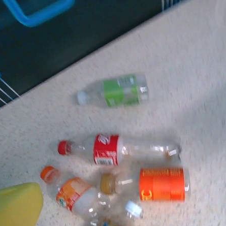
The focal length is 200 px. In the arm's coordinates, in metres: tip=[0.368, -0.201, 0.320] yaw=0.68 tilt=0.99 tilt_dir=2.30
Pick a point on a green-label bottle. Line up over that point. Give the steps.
Green-label bottle: pixel (119, 91)
Spot straight below the gripper: (151, 222)
Gap right in the image ≈ -0.063 m
Gap up in the image ≈ 0.249 m
Image right, in the arm's axes = (cos(yaw), sin(yaw)) = (cos(0.68), sin(0.68)) = (0.778, 0.629)
Image up, in the arm's axes = (-sin(yaw), cos(yaw)) = (-0.629, 0.778)
Move = gap right × image right + gap up × image up = -0.063 × (0.778, 0.629) + 0.249 × (-0.629, 0.778) = (-0.206, 0.154) m
Goal = tip + move = (0.368, -0.201) + (-0.206, 0.154) = (0.162, -0.047) m
Distance to move = √((-0.206)² + 0.154²) = 0.257 m
Lined up already (within 0.02 m)? 0.257 ≥ 0.02, so no
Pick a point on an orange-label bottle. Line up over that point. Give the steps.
Orange-label bottle: pixel (161, 184)
Spot straight below the gripper: (151, 222)
Gap right in the image ≈ 0.018 m
Gap up in the image ≈ 0.055 m
Image right, in the arm's axes = (cos(yaw), sin(yaw)) = (cos(0.68), sin(0.68)) = (0.778, 0.629)
Image up, in the arm's axes = (-sin(yaw), cos(yaw)) = (-0.629, 0.778)
Move = gap right × image right + gap up × image up = 0.018 × (0.778, 0.629) + 0.055 × (-0.629, 0.778) = (-0.021, 0.054) m
Goal = tip + move = (0.368, -0.201) + (-0.021, 0.054) = (0.347, -0.147) m
Distance to move = √((-0.021)² + 0.054²) = 0.058 m
Lined up already (within 0.02 m)? 0.058 ≥ 0.02, so no
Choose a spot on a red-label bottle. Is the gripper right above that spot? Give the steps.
Red-label bottle: pixel (111, 149)
Spot straight below the gripper: (151, 222)
Gap right in the image ≈ -0.070 m
Gap up in the image ≈ 0.116 m
Image right, in the arm's axes = (cos(yaw), sin(yaw)) = (cos(0.68), sin(0.68)) = (0.778, 0.629)
Image up, in the arm's axes = (-sin(yaw), cos(yaw)) = (-0.629, 0.778)
Move = gap right × image right + gap up × image up = -0.070 × (0.778, 0.629) + 0.116 × (-0.629, 0.778) = (-0.127, 0.046) m
Goal = tip + move = (0.368, -0.201) + (-0.127, 0.046) = (0.241, -0.155) m
Distance to move = √((-0.127)² + 0.046²) = 0.135 m
Lined up (within 0.02 m)? 0.135 ≥ 0.02, so no
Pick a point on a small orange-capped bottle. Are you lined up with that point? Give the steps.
Small orange-capped bottle: pixel (76, 197)
Spot straight below the gripper: (151, 222)
Gap right in the image ≈ -0.127 m
Gap up in the image ≈ 0.034 m
Image right, in the arm's axes = (cos(yaw), sin(yaw)) = (cos(0.68), sin(0.68)) = (0.778, 0.629)
Image up, in the arm's axes = (-sin(yaw), cos(yaw)) = (-0.629, 0.778)
Move = gap right × image right + gap up × image up = -0.127 × (0.778, 0.629) + 0.034 × (-0.629, 0.778) = (-0.120, -0.053) m
Goal = tip + move = (0.368, -0.201) + (-0.120, -0.053) = (0.248, -0.254) m
Distance to move = √((-0.120)² + (-0.053)²) = 0.131 m
Lined up (within 0.02 m)? 0.131 ≥ 0.02, so no
